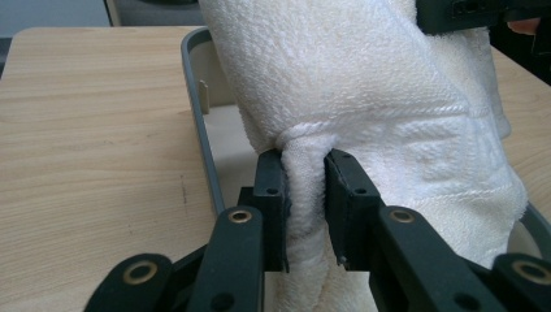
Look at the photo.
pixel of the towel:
(x=364, y=98)
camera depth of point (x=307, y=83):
9.8 centimetres
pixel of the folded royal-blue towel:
folded royal-blue towel not found
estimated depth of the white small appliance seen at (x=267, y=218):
not in the image
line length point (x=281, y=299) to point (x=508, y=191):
13.5 centimetres
